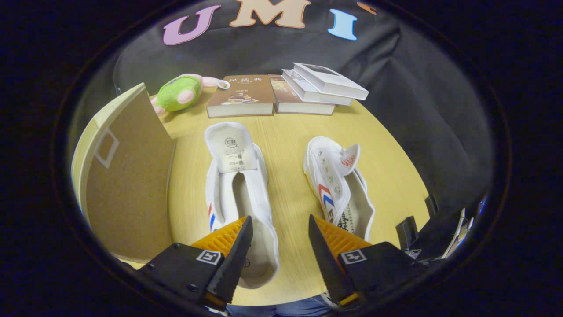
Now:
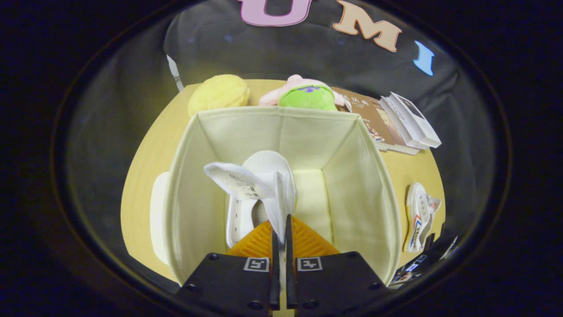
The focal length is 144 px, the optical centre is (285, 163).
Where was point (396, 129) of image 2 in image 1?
[290, 90]
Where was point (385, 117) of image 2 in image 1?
[280, 84]
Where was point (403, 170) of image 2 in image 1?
[304, 132]
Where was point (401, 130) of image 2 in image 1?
[296, 88]
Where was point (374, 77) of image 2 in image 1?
[285, 58]
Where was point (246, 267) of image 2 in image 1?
on the gripper
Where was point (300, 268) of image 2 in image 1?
on the gripper
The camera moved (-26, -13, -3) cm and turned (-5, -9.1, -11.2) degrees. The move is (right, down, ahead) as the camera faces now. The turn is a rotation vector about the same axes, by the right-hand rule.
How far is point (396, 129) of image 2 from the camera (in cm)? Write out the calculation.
Same point in image 1: (290, 90)
Lens distortion: too large to triangulate
Estimated depth: about 38.3 cm
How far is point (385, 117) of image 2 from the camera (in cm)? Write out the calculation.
Same point in image 1: (280, 84)
Lens distortion: too large to triangulate
Estimated depth: about 40.9 cm
